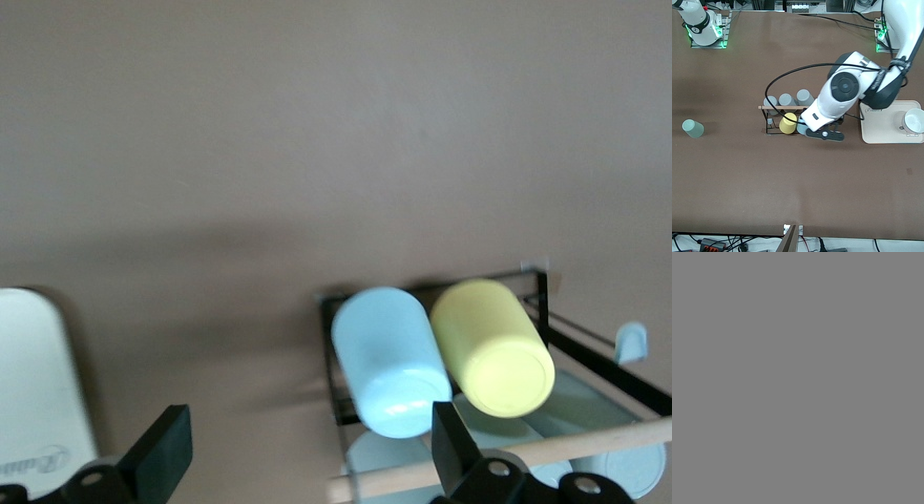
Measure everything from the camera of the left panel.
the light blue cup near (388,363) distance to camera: 25 cm.
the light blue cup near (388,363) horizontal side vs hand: Right.
